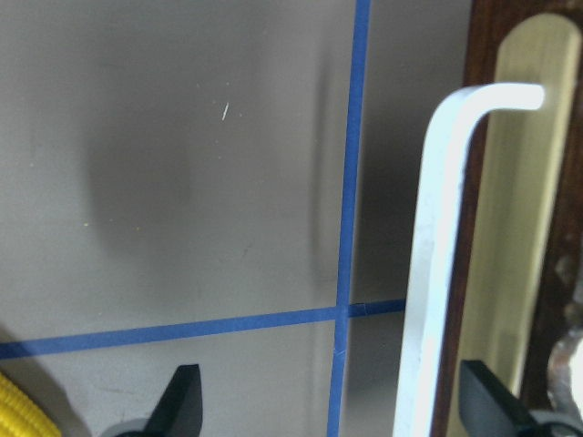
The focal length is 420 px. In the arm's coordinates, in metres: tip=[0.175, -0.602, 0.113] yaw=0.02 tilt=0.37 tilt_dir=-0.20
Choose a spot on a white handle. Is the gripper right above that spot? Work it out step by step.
White handle: pixel (458, 114)
Where the gripper would land: (247, 276)
Error right in the picture ~ 0.028 m
Error up in the picture ~ 0.092 m
Picture right, in the arm's axes = (cos(yaw), sin(yaw)) = (cos(0.02), sin(0.02)) = (1.000, 0.020)
Picture up, in the arm's axes = (-sin(yaw), cos(yaw)) = (-0.020, 1.000)
Move = error right * picture right + error up * picture up = 0.028 * (1.000, 0.020) + 0.092 * (-0.020, 1.000) = (0.026, 0.093) m
Target = tip + move = (0.175, -0.602) + (0.026, 0.093) = (0.201, -0.509) m
Distance to move = sqrt(0.026**2 + 0.093**2) = 0.097 m
Lined up (within 0.02 m)? 0.097 >= 0.02, so no
